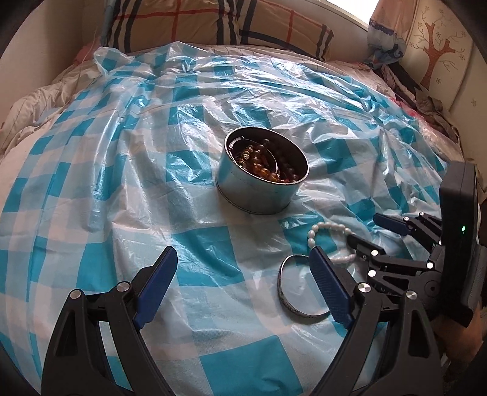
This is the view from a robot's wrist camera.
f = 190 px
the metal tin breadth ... 0.087 m
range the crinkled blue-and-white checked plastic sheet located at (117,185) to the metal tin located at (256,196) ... 0.153 m
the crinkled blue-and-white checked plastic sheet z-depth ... 0.176 m
